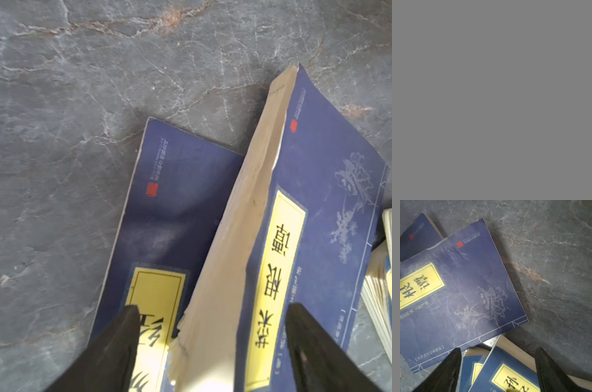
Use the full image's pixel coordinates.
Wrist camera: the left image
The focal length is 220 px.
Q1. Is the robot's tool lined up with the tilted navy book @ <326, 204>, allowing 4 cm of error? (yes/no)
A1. No

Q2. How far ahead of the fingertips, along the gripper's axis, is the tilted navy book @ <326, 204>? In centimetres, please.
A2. Roughly 7.2 cm ahead of the tips.

